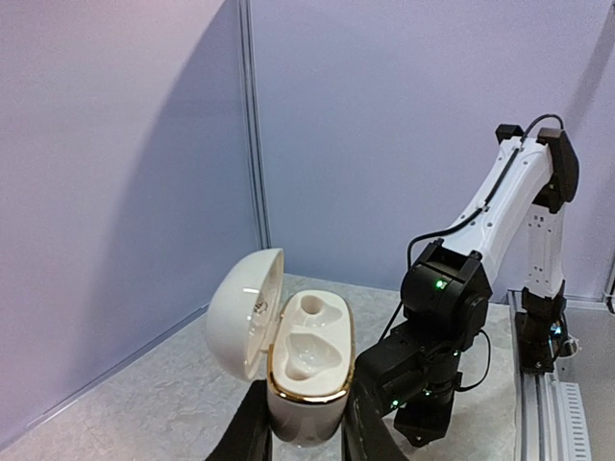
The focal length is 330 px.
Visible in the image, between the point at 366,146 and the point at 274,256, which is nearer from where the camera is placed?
the point at 274,256

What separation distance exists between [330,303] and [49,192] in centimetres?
58.3

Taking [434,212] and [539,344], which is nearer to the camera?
[539,344]

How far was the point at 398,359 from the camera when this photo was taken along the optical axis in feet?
0.886

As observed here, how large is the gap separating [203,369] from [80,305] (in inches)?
10.65

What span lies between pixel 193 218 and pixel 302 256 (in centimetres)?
36.8

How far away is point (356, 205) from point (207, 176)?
399 mm

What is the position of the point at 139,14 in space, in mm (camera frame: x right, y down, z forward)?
(-359, -460, 545)

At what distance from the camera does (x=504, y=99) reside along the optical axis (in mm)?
607

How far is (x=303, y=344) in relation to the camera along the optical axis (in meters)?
0.080

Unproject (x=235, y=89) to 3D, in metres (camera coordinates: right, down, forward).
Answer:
(-0.198, -0.392, 0.869)

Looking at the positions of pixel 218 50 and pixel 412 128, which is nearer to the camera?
pixel 412 128

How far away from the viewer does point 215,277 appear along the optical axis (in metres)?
0.861

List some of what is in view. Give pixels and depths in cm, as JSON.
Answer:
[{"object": "open white charging case", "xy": [306, 365], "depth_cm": 7.6}]

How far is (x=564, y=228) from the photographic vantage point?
2.011 feet

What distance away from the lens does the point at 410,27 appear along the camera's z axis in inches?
25.81

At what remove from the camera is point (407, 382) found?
0.272 m

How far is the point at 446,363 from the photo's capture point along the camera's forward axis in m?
0.294
